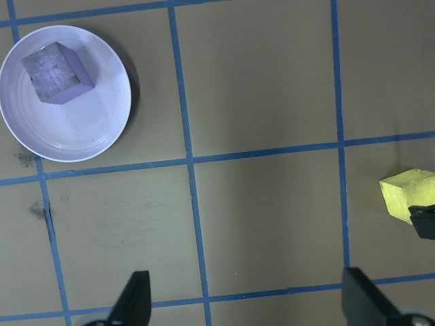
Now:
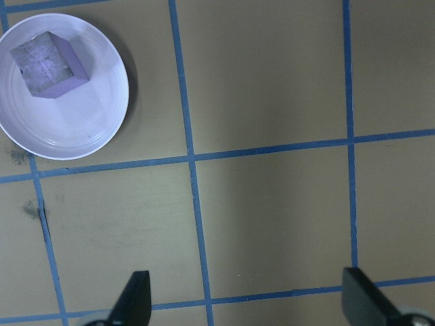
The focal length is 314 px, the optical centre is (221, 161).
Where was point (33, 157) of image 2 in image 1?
[40, 159]
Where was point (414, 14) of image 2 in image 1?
[399, 25]
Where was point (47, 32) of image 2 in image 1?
[56, 43]
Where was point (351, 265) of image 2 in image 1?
[343, 263]
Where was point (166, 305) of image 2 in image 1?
[165, 303]
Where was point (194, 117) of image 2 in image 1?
[192, 122]
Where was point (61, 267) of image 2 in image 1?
[65, 266]
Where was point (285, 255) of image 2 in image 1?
[279, 254]
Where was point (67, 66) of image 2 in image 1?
[74, 74]
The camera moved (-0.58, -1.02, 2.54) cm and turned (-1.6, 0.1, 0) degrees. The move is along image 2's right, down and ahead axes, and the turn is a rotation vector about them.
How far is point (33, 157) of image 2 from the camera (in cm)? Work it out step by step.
Match in image 1: (40, 159)
Lens distortion: small
With the camera's turn undone = (40, 159) rotated by (1.6, -0.1, 0) degrees = (39, 150)
Shift in y = 150 − 157 = -7 px, too small to triangulate
Estimated depth ≈ 47.8 cm
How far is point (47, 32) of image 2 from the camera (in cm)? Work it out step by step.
Match in image 1: (56, 43)
Lens distortion: small
With the camera's turn undone = (56, 43) rotated by (1.6, -0.1, 0) degrees = (53, 33)
Shift in x = 53 − 47 = 6 px, too small to triangulate
Estimated depth ≈ 39.2 cm
